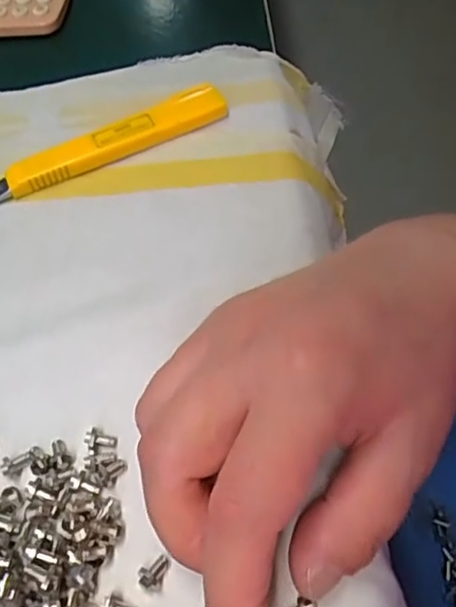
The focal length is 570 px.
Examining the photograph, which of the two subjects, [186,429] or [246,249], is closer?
[186,429]

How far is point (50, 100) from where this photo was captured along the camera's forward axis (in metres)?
0.298

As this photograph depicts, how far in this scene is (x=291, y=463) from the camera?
157 millimetres

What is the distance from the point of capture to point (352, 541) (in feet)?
0.576

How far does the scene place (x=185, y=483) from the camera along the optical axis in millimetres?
166

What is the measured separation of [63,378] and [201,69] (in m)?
0.187

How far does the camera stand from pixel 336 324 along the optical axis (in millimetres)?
172

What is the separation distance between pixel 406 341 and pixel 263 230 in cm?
9.3

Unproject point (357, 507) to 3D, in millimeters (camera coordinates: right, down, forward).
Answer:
(37, 59, 177)

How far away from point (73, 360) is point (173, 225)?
7.5cm

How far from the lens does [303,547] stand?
177 millimetres

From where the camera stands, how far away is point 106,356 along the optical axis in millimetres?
223

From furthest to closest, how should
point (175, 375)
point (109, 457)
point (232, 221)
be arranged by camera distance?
point (232, 221) → point (109, 457) → point (175, 375)

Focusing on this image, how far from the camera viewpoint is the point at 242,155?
0.890ft

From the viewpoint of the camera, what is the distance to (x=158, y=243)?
25.2 centimetres

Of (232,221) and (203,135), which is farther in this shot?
(203,135)

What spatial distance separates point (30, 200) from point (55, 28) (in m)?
0.137

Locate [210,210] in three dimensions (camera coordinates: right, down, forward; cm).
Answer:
(-0.8, -4.3, 25.8)

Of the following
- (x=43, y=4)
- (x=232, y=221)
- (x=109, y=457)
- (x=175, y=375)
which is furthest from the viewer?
(x=43, y=4)

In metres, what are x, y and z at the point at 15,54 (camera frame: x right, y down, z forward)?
(-0.134, -0.158, 0.343)

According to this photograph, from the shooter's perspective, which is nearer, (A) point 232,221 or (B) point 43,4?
(A) point 232,221

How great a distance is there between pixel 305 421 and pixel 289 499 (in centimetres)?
2.0

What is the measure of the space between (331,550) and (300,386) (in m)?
0.052
